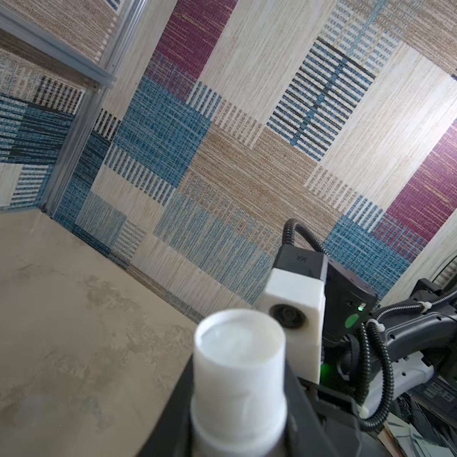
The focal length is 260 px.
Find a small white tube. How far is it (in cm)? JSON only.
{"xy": [239, 398], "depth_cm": 5.7}
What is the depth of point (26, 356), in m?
0.39
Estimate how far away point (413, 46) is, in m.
0.56
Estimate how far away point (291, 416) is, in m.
0.07
